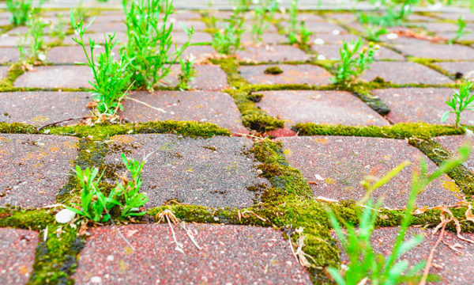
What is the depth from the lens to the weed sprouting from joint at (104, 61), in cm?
84.8
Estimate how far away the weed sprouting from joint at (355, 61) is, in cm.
100.7
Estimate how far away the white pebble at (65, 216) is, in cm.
66.6
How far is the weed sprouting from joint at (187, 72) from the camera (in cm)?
97.2
